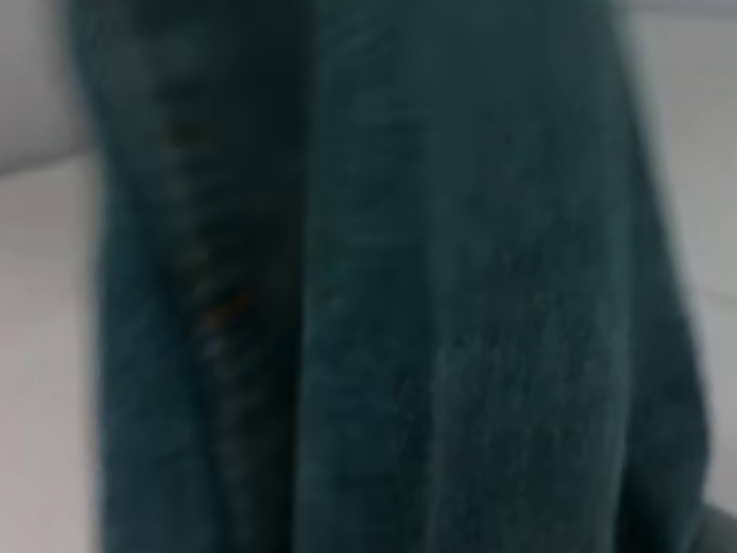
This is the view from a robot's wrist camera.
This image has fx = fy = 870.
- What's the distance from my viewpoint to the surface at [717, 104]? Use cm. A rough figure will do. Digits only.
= 70
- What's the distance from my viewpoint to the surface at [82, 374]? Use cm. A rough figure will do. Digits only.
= 41
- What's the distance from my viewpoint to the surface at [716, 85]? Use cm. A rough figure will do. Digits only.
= 76
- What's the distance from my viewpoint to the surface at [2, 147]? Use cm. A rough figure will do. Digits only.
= 68
